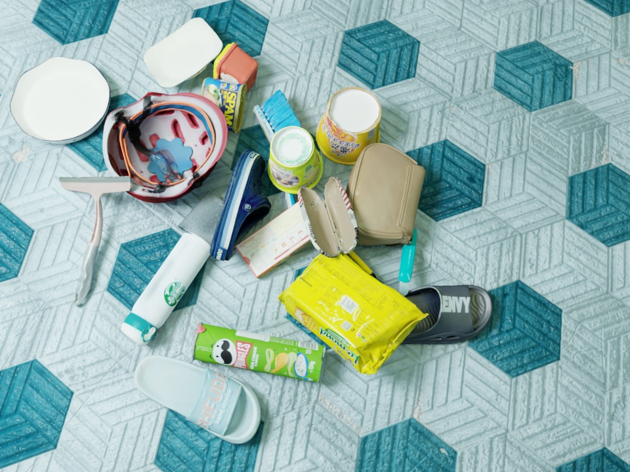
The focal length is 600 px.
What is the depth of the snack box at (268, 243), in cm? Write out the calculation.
Edge pixels: (246, 262), (305, 220)
Physical size across the line of sight ≈ 14.2 cm
Size in pixels = √((305 - 246)² + (262 - 220)²) = 72 px
Depth = focal length × physical size / size in pixels = 600 × 14.2 / 72 = 118.3 cm
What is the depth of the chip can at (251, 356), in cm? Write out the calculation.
Edge pixels: (195, 340), (322, 362)
Physical size across the line of sight ≈ 23.3 cm
Size in pixels = √((322 - 195)² + (362 - 340)²) = 129 px
Depth = focal length × physical size / size in pixels = 600 × 23.3 / 129 = 108.4 cm
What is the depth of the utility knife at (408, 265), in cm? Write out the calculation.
Edge pixels: (414, 228), (404, 295)
Physical size across the line of sight ≈ 13.0 cm
Size in pixels = √((414 - 404)² + (295 - 228)²) = 68 px
Depth = focal length × physical size / size in pixels = 600 × 13.0 / 68 = 114.7 cm
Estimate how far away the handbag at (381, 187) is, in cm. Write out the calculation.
Edge pixels: (384, 143), (384, 245)
Physical size across the line of sight ≈ 20.2 cm
Size in pixels = 245 - 143 = 102 px
Depth = focal length × physical size / size in pixels = 600 × 20.2 / 102 = 118.8 cm
